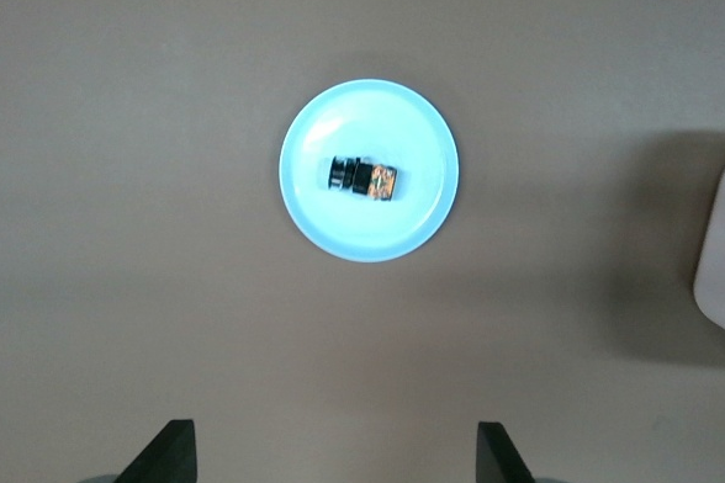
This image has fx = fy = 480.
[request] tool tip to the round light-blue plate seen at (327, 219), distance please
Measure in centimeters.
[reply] 37.5 centimeters
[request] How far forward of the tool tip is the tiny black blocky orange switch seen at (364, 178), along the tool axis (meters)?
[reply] 0.332 meters
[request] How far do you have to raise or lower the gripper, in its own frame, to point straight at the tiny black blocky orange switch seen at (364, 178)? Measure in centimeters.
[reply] 12.4 centimeters up
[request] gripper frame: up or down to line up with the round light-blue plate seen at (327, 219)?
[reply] up
